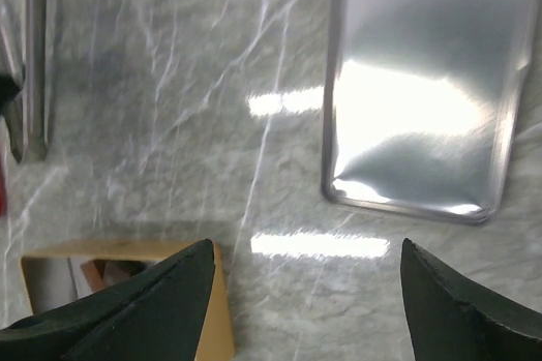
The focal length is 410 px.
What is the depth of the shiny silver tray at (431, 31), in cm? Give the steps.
True span ≈ 12.4 cm
Edge pixels: (328, 66), (520, 90)
Apparent span = √((520 - 328)² + (90 - 66)²) = 193 px
Depth = focal length · true span / apparent span = 410 · 12.4 / 193 = 26.3 cm
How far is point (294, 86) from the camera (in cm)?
29.5
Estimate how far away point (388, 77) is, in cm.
26.9
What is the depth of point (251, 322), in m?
0.350
